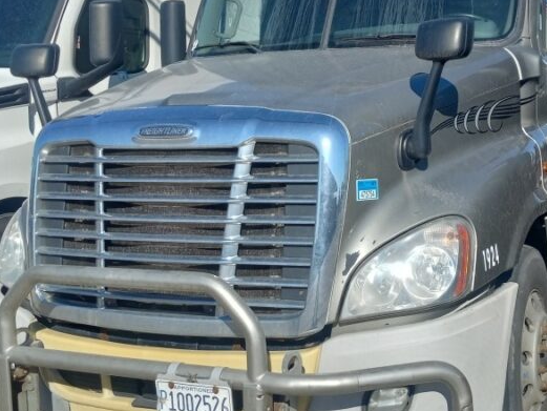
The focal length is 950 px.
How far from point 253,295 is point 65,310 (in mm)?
866

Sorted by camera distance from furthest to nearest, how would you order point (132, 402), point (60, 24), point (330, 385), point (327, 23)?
1. point (60, 24)
2. point (327, 23)
3. point (132, 402)
4. point (330, 385)

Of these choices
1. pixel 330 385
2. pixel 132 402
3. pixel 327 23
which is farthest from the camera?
pixel 327 23

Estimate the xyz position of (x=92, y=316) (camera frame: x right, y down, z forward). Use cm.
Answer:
(-71, 44, 390)

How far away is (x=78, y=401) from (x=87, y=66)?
374cm

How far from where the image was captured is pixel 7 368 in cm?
387

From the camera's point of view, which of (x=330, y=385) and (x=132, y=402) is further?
(x=132, y=402)

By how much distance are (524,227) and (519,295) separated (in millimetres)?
357

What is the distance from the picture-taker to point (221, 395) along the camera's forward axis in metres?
3.43

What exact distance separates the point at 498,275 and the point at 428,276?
44 centimetres

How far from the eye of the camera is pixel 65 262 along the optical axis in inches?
161

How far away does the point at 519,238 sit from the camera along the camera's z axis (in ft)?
13.4

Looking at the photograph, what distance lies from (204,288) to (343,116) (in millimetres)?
833

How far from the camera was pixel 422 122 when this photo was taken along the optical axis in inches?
143

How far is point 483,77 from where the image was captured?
4.30m

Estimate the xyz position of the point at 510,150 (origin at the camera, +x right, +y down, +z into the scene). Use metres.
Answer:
(1.11, -0.25, 4.36)

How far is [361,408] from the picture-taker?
353cm

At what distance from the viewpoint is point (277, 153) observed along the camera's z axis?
3593 millimetres

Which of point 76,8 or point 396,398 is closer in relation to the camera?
point 396,398

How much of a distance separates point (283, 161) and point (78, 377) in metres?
1.26

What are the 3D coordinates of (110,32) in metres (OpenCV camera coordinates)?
(-0.94, -1.00, 5.55)

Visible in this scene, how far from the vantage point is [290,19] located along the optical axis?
5.21 m

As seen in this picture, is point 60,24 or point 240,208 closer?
point 240,208
